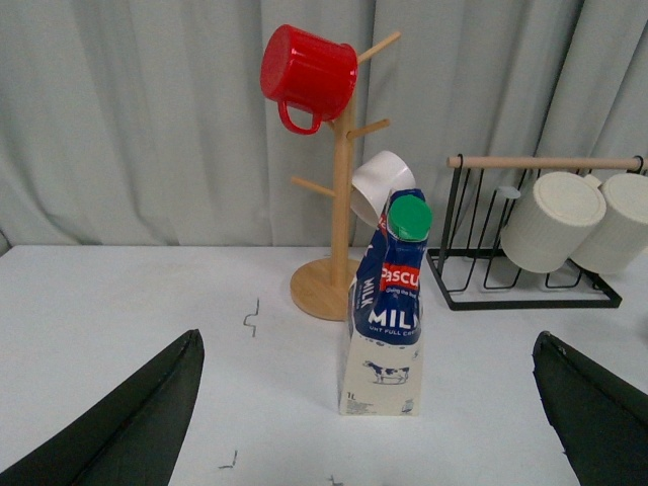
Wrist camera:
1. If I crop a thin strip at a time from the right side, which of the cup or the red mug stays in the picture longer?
The red mug.
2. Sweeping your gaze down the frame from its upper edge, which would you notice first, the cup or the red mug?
The red mug.
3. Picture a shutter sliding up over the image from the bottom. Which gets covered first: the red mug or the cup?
The cup.
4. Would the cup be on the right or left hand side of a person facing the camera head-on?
Left.
